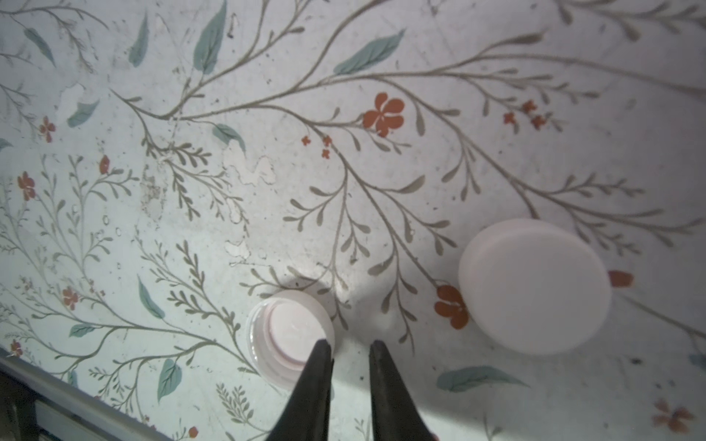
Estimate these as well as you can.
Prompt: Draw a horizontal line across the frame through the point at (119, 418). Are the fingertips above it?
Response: Yes.

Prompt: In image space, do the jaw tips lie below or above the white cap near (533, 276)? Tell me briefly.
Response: The jaw tips appear below the white cap near (533, 276) in the photo.

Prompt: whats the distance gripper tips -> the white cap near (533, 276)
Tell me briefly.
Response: The Euclidean distance from the gripper fingertips to the white cap near (533, 276) is 0.068 m.

